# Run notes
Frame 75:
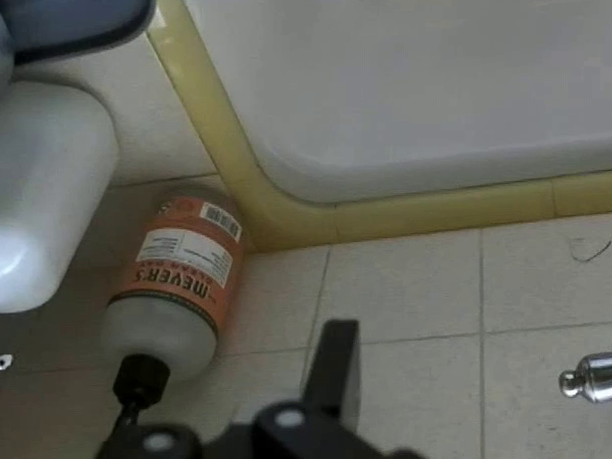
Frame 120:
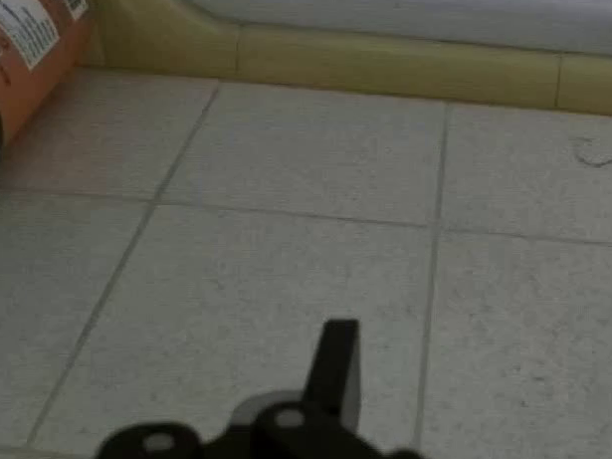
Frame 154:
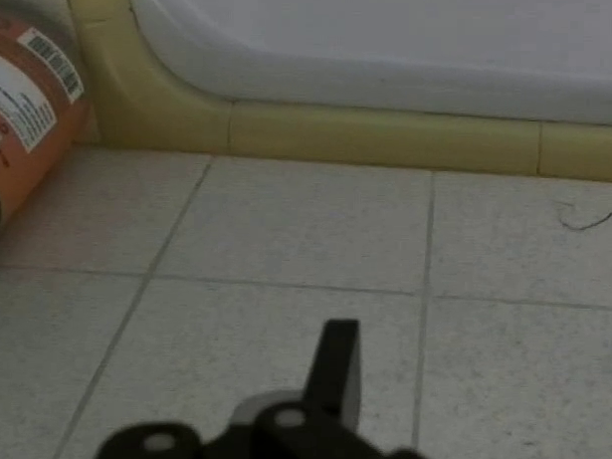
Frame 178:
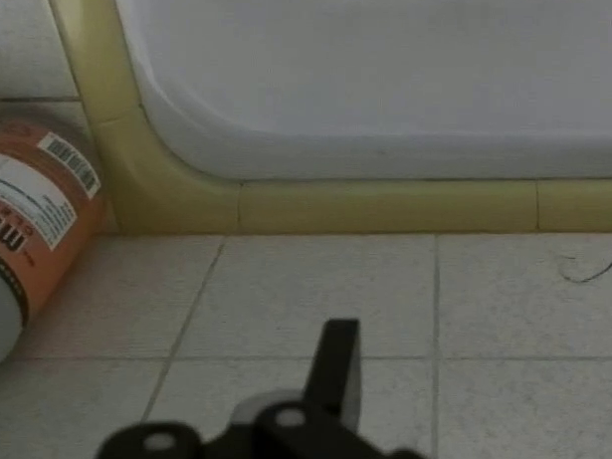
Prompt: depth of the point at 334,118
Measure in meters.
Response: About 0.385 m.

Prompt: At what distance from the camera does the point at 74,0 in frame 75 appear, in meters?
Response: About 0.373 m.

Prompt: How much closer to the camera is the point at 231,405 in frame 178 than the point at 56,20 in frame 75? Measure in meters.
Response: 0.100 m.

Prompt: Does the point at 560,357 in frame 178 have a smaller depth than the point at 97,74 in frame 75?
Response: Yes.

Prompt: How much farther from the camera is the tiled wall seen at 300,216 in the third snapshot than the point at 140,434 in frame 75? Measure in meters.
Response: 0.217 m.

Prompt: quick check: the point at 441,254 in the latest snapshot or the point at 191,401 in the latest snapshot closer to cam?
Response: The point at 191,401 in the latest snapshot.

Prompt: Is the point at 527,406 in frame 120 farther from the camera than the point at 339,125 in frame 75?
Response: No.

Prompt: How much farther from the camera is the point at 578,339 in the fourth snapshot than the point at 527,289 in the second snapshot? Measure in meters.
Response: 0.038 m.

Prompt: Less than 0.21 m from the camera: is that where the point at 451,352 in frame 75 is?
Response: No.

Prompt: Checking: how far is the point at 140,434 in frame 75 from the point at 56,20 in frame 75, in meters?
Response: About 0.318 m.

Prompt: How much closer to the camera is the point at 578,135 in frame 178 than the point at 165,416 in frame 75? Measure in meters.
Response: 0.096 m.

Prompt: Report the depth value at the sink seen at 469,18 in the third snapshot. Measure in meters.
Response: About 0.372 m.

